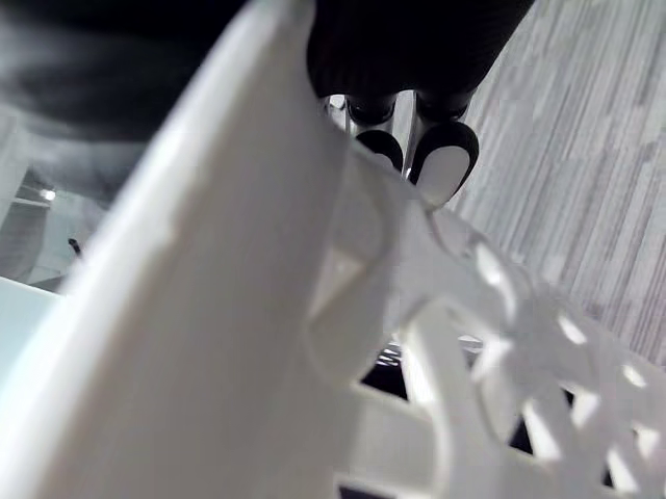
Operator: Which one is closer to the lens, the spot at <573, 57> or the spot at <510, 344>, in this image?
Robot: the spot at <510, 344>
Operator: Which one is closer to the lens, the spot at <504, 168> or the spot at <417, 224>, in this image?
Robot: the spot at <417, 224>
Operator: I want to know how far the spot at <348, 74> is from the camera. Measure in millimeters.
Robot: about 61 mm
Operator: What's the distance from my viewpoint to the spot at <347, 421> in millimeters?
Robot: about 59 mm
